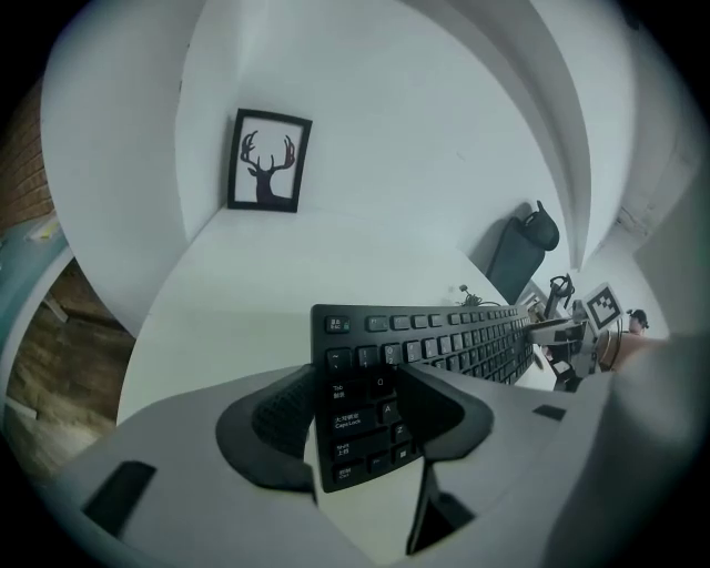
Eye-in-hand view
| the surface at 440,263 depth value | 439 mm |
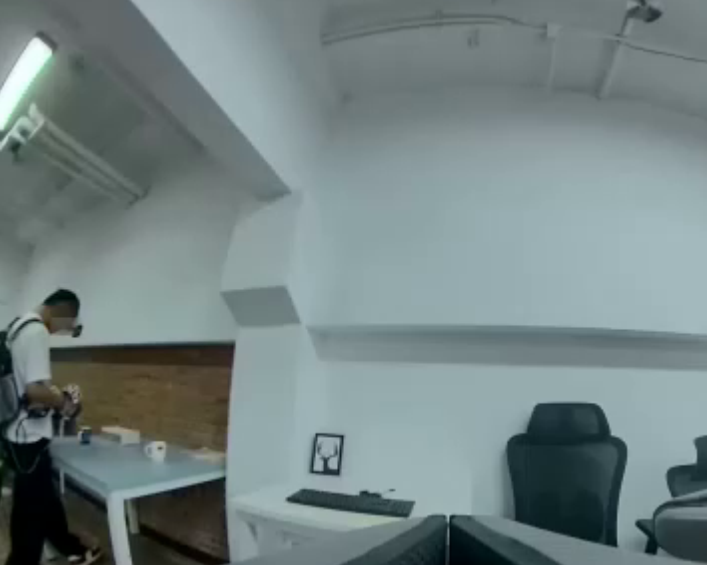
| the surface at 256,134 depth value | 1399 mm |
